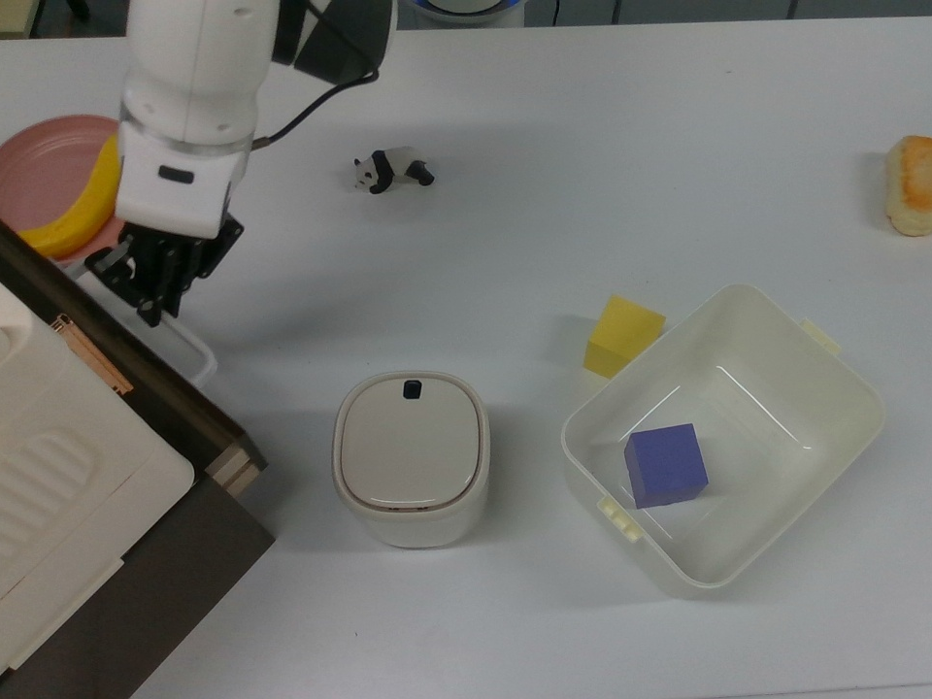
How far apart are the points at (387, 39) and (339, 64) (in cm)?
4.0
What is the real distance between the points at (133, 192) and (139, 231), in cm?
9.3
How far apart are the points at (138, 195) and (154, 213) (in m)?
0.015
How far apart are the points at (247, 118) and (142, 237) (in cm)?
13.5
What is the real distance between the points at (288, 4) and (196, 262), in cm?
23.0
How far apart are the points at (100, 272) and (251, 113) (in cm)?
17.8
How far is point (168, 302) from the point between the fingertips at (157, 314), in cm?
1.8
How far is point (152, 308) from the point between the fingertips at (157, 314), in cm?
2.8
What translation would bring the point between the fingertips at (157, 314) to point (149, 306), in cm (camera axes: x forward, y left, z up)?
-3.2, -0.7, 0.5
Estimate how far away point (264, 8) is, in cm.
51.9
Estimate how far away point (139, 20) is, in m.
0.515
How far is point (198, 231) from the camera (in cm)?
57.1
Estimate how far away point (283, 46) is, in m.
0.613
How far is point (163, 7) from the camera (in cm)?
50.0
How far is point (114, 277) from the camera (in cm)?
64.8
